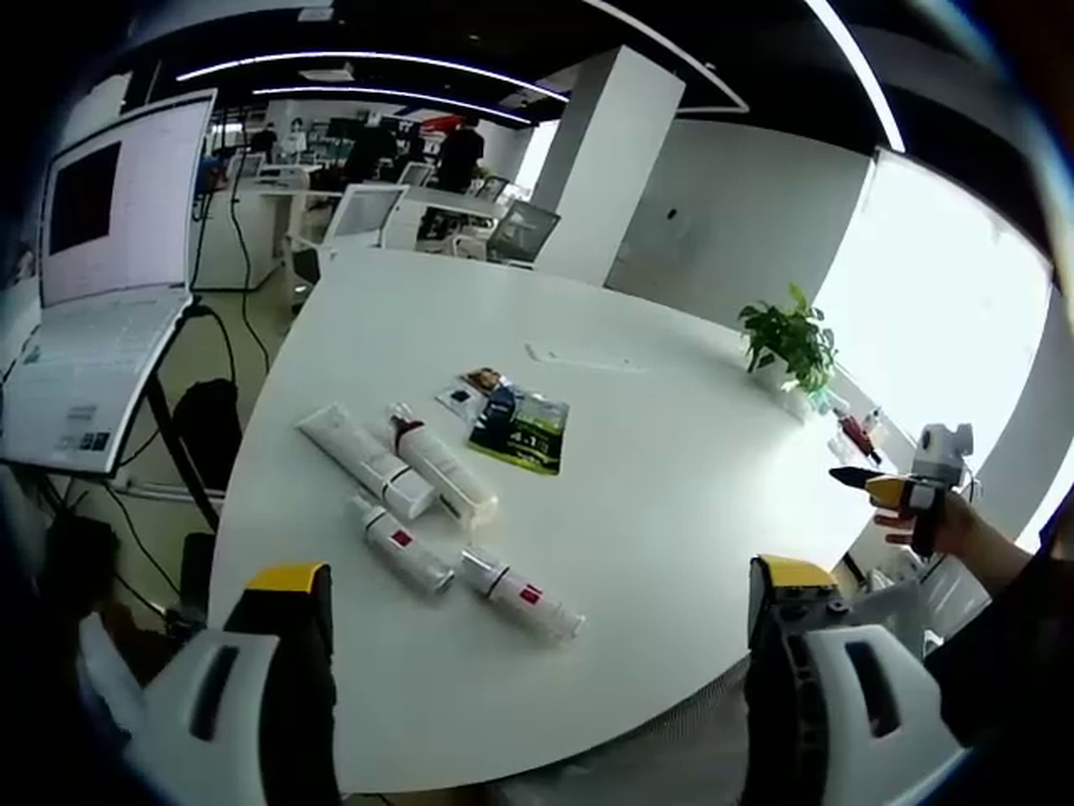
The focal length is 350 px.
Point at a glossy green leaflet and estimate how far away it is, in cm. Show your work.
Position in the image: (517, 432)
Edge pixels: (482, 412), (560, 441)
Apparent span = √((560 − 482)² + (441 − 412)²) = 83 px
Actual span ≈ 11.4 cm
Distance from the camera = focal length × actual span / apparent span = 350 × 11.4 / 83 = 48.1 cm
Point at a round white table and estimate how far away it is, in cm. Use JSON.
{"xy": [705, 487], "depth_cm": 49.9}
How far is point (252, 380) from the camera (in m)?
1.286
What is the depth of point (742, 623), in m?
0.309
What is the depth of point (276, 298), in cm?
187.6
